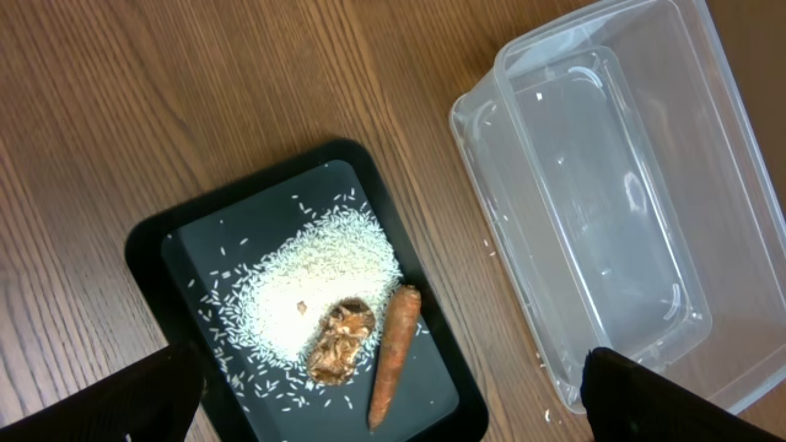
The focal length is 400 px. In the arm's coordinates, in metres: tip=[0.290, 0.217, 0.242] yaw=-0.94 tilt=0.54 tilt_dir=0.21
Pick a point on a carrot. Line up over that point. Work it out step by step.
Carrot: pixel (405, 300)
Going straight down, the gripper lands at: (322, 271)
Offset right in the image ≈ 0.066 m
Offset up in the image ≈ -0.022 m
Image right, in the arm's axes = (cos(yaw), sin(yaw)) = (cos(-0.94), sin(-0.94)) = (0.590, -0.808)
Image up, in the arm's axes = (-sin(yaw), cos(yaw)) = (0.808, 0.590)
Move = offset right * image right + offset up * image up = 0.066 * (0.590, -0.808) + (-0.022) * (0.808, 0.590) = (0.021, -0.066) m
Target = tip + move = (0.290, 0.217) + (0.021, -0.066) = (0.311, 0.151) m
Distance to move = sqrt(0.021^2 + (-0.066)^2) = 0.069 m
Lined up before moving (within 0.02 m)? 0.069 >= 0.02, so no
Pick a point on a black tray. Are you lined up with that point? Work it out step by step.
Black tray: pixel (249, 210)
Going straight down, the gripper lands at: (322, 271)
Offset right in the image ≈ -0.059 m
Offset up in the image ≈ 0.049 m
Image right, in the arm's axes = (cos(yaw), sin(yaw)) = (cos(-0.94), sin(-0.94)) = (0.590, -0.808)
Image up, in the arm's axes = (-sin(yaw), cos(yaw)) = (0.808, 0.590)
Move = offset right * image right + offset up * image up = -0.059 * (0.590, -0.808) + 0.049 * (0.808, 0.590) = (0.005, 0.077) m
Target = tip + move = (0.290, 0.217) + (0.005, 0.077) = (0.295, 0.294) m
Distance to move = sqrt(0.005^2 + 0.077^2) = 0.077 m
Lined up (within 0.02 m)? 0.077 >= 0.02, so no
